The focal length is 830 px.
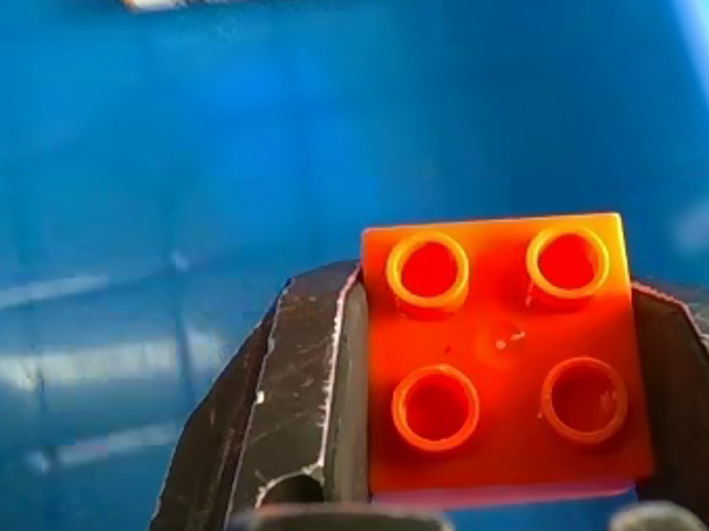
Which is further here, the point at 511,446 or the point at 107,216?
the point at 107,216

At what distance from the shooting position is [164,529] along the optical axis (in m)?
0.06

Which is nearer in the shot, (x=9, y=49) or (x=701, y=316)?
(x=701, y=316)

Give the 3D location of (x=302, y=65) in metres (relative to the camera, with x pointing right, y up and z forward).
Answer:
(-0.009, 0.036, 0.149)

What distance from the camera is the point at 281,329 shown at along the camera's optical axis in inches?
3.25

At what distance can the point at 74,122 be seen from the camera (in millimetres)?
148

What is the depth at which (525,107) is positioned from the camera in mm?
142

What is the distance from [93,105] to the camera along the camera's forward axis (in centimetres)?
14.9

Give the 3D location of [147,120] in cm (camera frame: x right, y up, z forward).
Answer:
(-3.5, 2.5, 14.7)

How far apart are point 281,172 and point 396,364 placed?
2.31 inches

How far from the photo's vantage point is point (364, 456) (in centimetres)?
8.7

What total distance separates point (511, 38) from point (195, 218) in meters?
0.06

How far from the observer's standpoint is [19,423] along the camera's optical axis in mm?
132

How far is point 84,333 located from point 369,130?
0.189 feet

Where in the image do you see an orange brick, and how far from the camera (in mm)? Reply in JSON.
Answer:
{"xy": [507, 352], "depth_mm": 92}

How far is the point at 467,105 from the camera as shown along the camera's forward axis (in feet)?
0.47

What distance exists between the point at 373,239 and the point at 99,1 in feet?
0.29

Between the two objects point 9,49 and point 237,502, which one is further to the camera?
point 9,49
